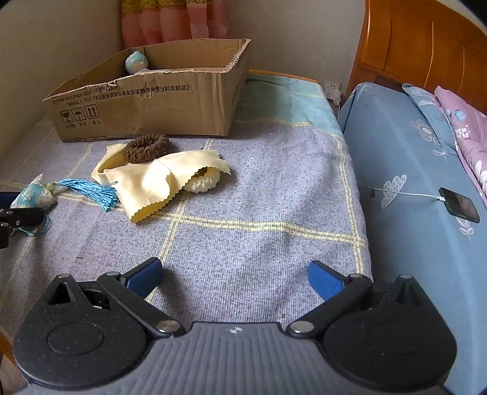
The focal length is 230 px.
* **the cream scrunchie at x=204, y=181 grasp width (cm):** 2
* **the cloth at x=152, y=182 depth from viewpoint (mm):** 186
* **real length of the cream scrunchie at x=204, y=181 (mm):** 29
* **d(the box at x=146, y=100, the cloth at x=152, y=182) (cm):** 9
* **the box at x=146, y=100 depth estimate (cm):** 20
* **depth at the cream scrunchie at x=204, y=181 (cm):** 19
